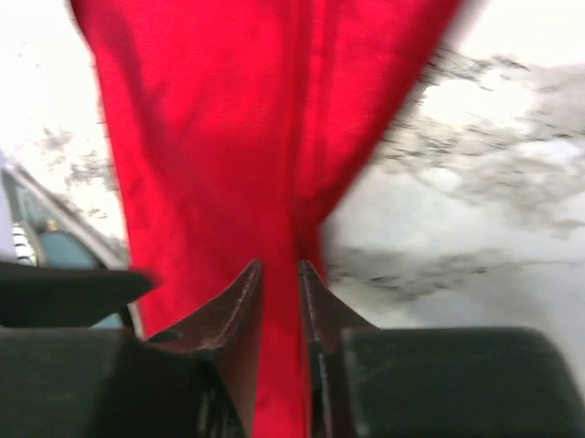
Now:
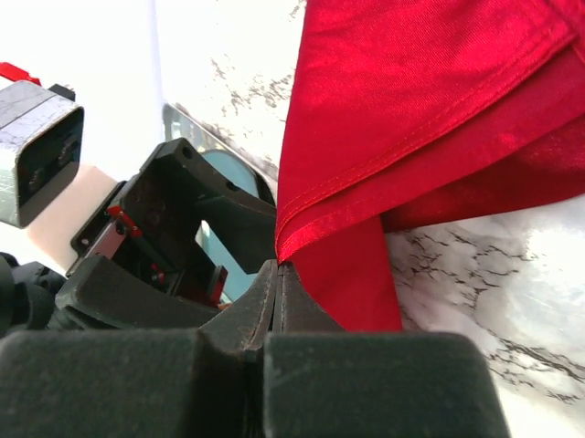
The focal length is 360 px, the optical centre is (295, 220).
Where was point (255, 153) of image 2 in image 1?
[106, 233]
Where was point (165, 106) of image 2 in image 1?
[3, 170]
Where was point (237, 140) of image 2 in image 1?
[86, 217]
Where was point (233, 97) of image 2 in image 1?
[73, 171]
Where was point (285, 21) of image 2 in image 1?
hidden
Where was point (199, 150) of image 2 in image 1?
[49, 222]
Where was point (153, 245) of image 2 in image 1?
out of view
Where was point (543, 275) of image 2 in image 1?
hidden
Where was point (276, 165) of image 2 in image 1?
[126, 249]
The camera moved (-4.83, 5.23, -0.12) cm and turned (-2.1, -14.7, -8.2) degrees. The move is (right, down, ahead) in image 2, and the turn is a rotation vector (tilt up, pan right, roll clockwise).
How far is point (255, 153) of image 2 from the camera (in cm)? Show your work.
Match in image 1: (106, 233)
Lens distortion: small
With the camera's turn undone = (106, 233) rotated by (2.1, 14.7, 8.2) degrees = (213, 201)
Disparity in y = 201 - 153 = 48 px
Pixels from centre = 201 - 220 = -19 px
Depth = (focal length × move down - pixels from centre × move ahead) / disparity = (360 × 5.23 - (-19) × (-0.12)) / 48 = (1882.8 - 2.28) / 48 = 1880.52 / 48 = 39.2 cm
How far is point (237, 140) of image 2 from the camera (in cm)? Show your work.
Match in image 1: (86, 217)
Lens distortion: small
With the camera's turn undone = (86, 217) rotated by (2.1, 14.7, 8.2) degrees = (198, 184)
Disparity in y = 184 - 140 = 44 px
Pixels from centre = 184 - 220 = -36 px
Depth = (focal length × move down - pixels from centre × move ahead) / disparity = (360 × 5.23 - (-36) × (-0.12)) / 44 = (1882.8 - 4.32) / 44 = 1878.48 / 44 = 42.7 cm
